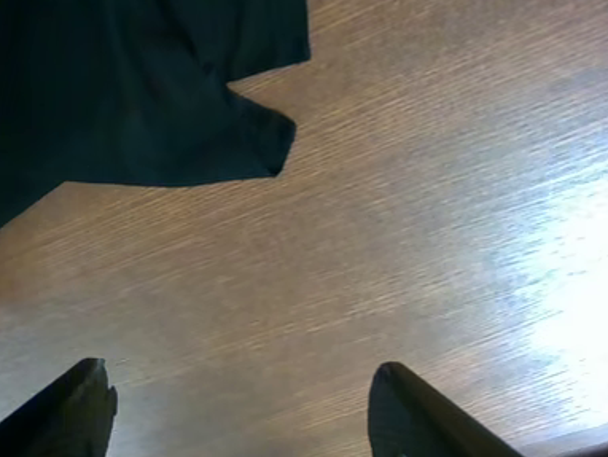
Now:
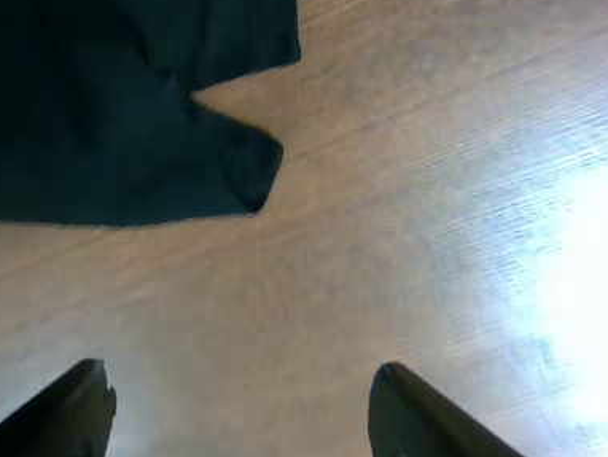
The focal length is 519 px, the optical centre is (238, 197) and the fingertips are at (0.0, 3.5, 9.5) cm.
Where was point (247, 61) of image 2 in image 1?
[270, 60]
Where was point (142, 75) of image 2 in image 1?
[191, 69]
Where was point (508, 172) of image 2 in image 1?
[471, 145]
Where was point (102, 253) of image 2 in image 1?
[153, 211]
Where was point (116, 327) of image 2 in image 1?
[161, 272]
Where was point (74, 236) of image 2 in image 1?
[132, 196]
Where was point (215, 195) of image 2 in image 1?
[244, 163]
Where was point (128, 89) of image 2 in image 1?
[179, 80]
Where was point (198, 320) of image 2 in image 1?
[227, 266]
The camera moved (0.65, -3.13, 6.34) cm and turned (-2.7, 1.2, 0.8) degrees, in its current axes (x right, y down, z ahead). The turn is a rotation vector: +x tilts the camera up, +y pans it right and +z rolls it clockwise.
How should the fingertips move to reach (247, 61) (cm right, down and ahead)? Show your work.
Same point in image 1: (270, 60)
Lens distortion: small
Corrected for the turn = (270, 60) rotated by (2.7, -1.2, -0.8) degrees = (257, 33)
Shift in y = 33 - 61 = -28 px
Pixels from centre = 33 - 197 = -164 px
Depth = (focal length × move down - pixels from centre × move ahead) / shift = (519 × (-3.13) - (-164) × 6.34) / (-28) = (-1624.47 - (-1039.76)) / (-28) = -584.71 / (-28) = 20.9 cm
Right of the camera = (x - centre x) × depth / focal length = (247 - 238) × 20.9 / 519 = 0.4 cm
Down from the camera = (y - centre y) × depth / focal length = (61 - 197) × 20.9 / 519 = -5.5 cm
From the fingertips = (right, down, depth) - fingertips = (0.4, -5.5, 20.9) - (0.0, 3.5, 9.5) = (0.4, -9.0, 11.4) cm
Between the fingers? no
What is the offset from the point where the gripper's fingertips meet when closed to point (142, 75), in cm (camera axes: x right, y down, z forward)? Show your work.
Same point in image 1: (191, 69)
Lens distortion: small
Corrected for the turn = (191, 69) rotated by (2.7, -1.2, -0.8) degrees = (177, 43)
Shift in x = 177 - 142 = 35 px
Pixels from centre = 177 - 238 = -61 px
Depth = (focal length × move right - pixels from centre × move ahead) / shift = (519 × 0.65 - (-61) × 6.34) / 35 = (337.35 - (-386.74)) / 35 = 724.09 / 35 = 20.7 cm
Right of the camera = (x - centre x) × depth / focal length = (142 - 238) × 20.7 / 519 = -3.8 cm
Down from the camera = (y - centre y) × depth / focal length = (75 - 197) × 20.7 / 519 = -4.9 cm
From the fingertips = (right, down, depth) - fingertips = (-3.8, -4.9, 20.7) - (0.0, 3.5, 9.5) = (-3.8, -8.4, 11.2) cm
Between the fingers? no
